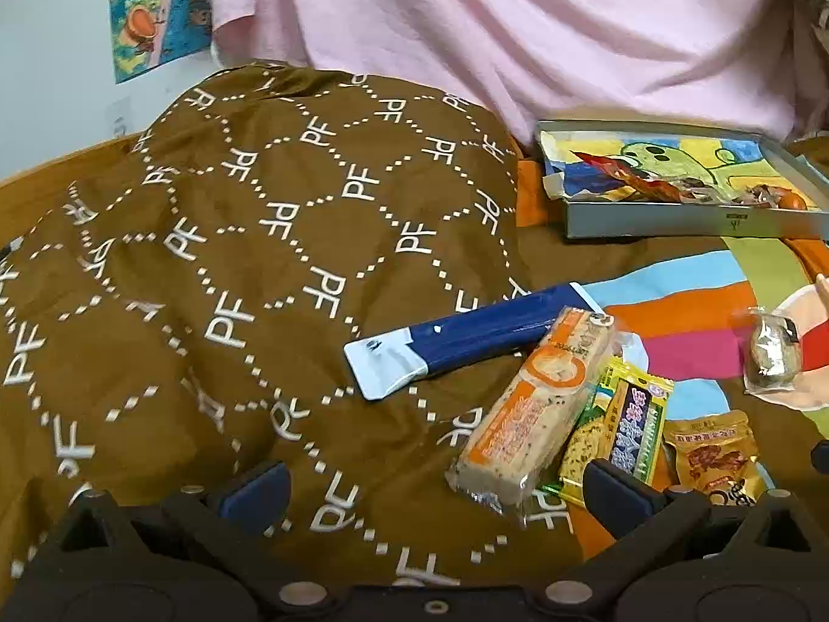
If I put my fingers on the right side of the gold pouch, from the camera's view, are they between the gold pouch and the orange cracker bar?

no

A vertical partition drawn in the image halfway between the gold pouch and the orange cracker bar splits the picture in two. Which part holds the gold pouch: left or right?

right

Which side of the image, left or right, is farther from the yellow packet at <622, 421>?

left

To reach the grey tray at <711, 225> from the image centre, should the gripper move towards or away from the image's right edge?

towards

